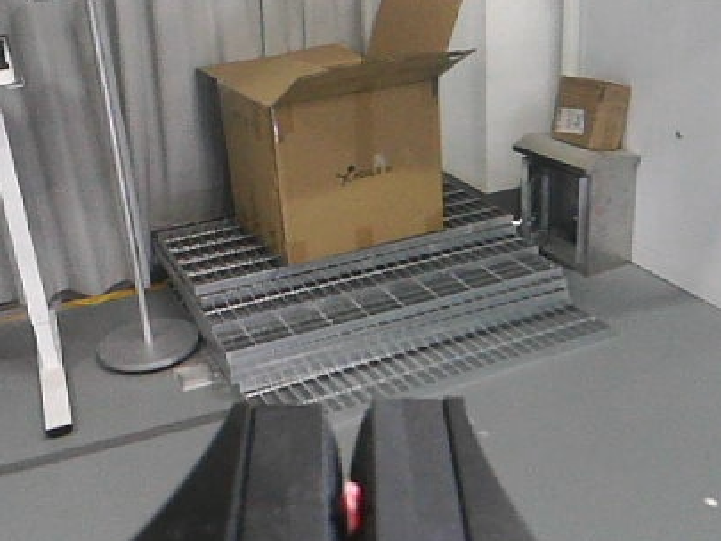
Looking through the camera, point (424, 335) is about 2.24 m away.
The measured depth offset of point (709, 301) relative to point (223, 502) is 2.36 m.
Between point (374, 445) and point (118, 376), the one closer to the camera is point (374, 445).
